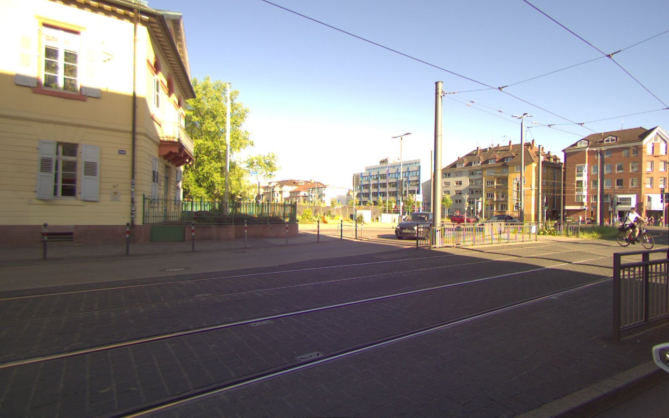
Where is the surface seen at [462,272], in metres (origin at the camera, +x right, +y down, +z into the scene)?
(2.83, 1.32, 7.75)

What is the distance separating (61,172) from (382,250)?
15.0 meters

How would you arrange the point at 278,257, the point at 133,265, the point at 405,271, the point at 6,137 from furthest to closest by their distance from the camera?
the point at 6,137 > the point at 278,257 > the point at 133,265 > the point at 405,271

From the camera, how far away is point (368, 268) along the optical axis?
26.6 feet

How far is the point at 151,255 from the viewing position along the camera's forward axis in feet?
35.0

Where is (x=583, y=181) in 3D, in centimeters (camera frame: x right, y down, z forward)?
(5713, -676, 7938)

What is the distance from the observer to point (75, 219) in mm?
12840

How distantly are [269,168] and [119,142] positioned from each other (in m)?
47.2

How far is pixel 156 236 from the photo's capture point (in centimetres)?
1435

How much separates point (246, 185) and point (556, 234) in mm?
49303

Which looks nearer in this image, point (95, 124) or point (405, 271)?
point (405, 271)

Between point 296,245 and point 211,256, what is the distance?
4257 mm

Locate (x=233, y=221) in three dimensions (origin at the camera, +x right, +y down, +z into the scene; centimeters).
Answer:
(-508, 45, 1680)

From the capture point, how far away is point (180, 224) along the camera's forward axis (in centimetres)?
1486

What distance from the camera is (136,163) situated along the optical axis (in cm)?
1386

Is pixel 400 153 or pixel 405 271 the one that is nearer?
pixel 405 271

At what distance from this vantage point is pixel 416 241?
1529 centimetres

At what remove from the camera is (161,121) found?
16.3m

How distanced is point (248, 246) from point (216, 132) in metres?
42.5

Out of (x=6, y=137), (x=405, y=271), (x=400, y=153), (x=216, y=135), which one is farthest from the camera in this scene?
(x=216, y=135)

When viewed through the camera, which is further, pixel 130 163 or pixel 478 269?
pixel 130 163

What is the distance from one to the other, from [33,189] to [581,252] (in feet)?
63.6

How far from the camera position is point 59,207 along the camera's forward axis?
1255 cm
